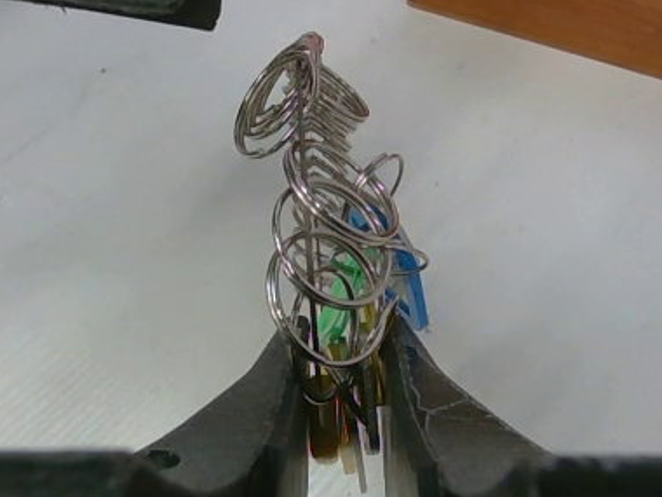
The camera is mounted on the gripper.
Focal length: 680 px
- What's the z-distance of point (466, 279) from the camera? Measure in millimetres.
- About 249 millimetres
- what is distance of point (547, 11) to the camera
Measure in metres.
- About 0.281 metres
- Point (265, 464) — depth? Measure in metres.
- About 0.071 metres
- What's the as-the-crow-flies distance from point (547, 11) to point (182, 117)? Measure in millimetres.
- About 163 millimetres
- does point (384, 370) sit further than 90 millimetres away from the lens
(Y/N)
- Y
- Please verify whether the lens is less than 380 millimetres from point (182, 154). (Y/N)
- Y
